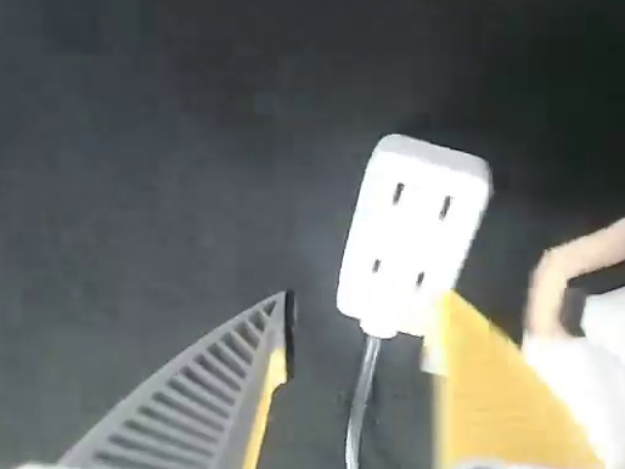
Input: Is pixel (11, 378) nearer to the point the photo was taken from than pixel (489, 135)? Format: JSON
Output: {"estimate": false}
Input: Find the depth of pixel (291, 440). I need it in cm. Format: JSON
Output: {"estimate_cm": 20.5}
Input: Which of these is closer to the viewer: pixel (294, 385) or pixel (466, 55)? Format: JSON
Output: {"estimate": "pixel (466, 55)"}
